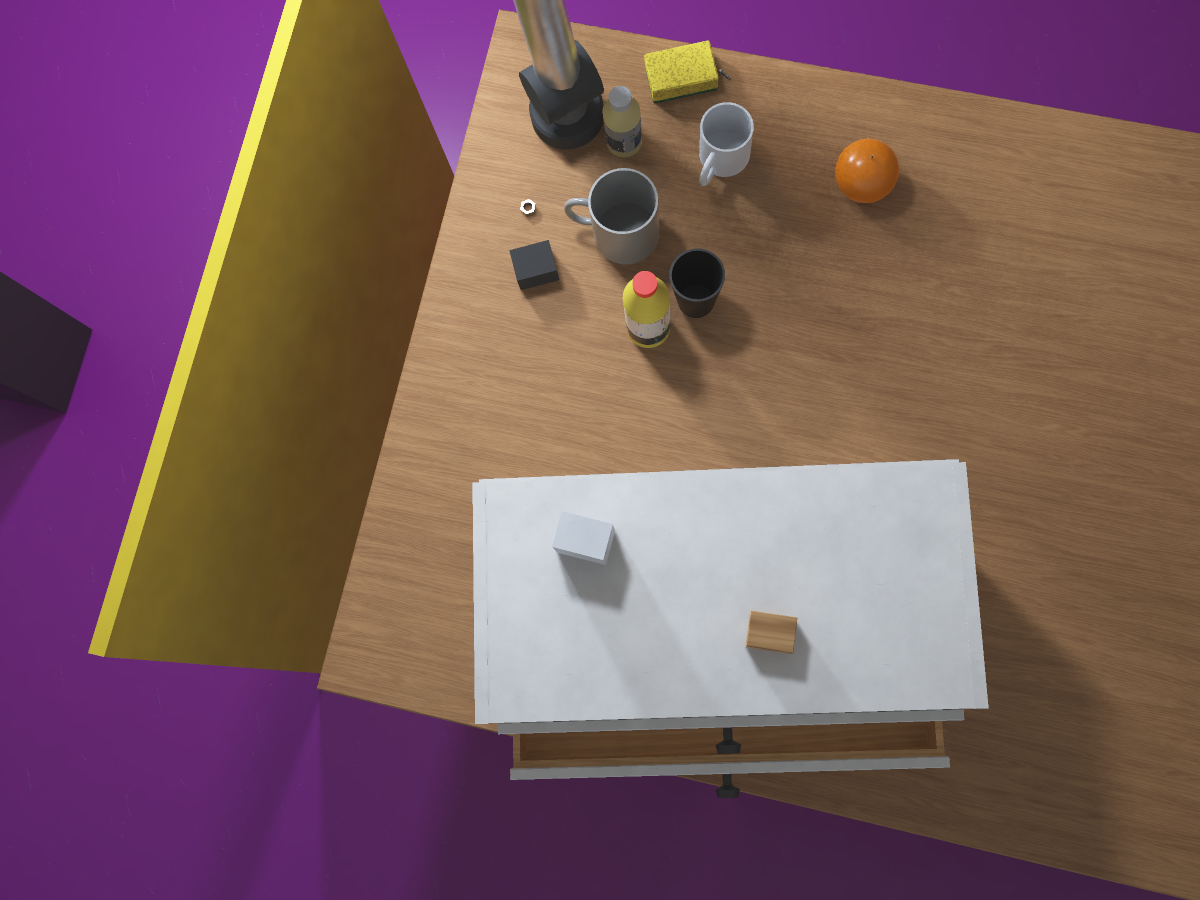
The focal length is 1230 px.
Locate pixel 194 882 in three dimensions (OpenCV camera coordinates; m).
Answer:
(-0.751, 0.802, 2.284)

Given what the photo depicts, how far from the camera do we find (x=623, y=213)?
1699 mm

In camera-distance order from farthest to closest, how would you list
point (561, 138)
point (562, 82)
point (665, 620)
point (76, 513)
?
1. point (76, 513)
2. point (561, 138)
3. point (562, 82)
4. point (665, 620)

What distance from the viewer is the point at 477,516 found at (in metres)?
1.34

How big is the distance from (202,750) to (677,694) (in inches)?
54.07

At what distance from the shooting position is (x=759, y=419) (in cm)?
163.3

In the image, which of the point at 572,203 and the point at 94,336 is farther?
the point at 94,336

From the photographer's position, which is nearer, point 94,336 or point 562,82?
point 562,82

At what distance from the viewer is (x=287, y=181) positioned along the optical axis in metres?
1.66

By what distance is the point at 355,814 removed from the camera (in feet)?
7.51

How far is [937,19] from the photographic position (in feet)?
8.31

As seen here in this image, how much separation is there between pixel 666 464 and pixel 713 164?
0.41 m

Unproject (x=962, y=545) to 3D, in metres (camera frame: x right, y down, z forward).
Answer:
(0.381, 0.100, 1.297)

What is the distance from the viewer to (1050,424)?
1607mm

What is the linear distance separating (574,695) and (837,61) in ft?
5.59

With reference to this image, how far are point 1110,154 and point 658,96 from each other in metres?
0.62

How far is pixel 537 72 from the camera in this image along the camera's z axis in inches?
62.46
